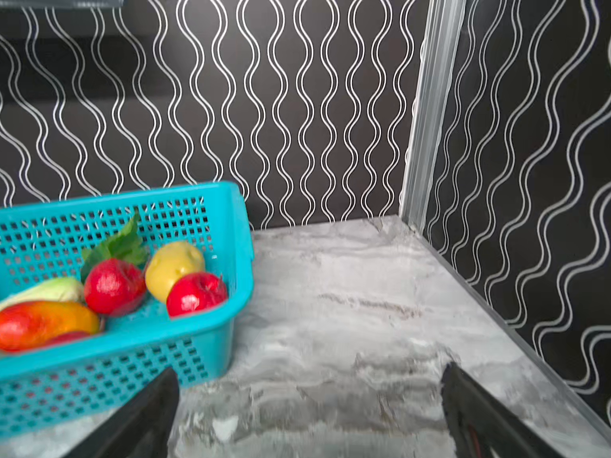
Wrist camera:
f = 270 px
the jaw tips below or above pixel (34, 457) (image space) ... above
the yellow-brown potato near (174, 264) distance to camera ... 318 mm
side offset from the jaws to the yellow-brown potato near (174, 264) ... 160 mm left
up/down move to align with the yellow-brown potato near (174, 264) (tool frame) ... 89 mm down
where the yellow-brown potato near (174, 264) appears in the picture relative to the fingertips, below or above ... above
